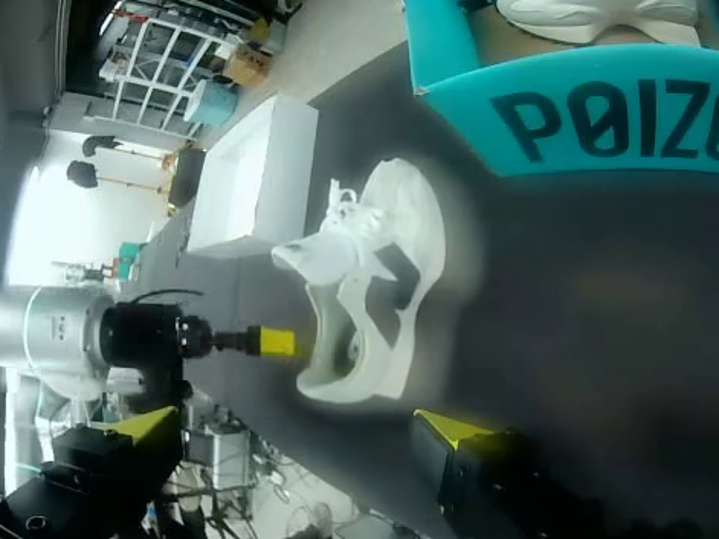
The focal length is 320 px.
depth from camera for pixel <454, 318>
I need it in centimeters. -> 33.8 centimeters
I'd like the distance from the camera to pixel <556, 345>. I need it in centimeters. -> 25.5 centimeters
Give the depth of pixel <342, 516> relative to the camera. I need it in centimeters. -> 126.6 centimeters
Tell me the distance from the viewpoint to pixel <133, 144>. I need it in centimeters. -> 360.8 centimeters
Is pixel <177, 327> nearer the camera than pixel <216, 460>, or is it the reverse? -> pixel <177, 327>
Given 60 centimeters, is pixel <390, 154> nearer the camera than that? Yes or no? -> yes
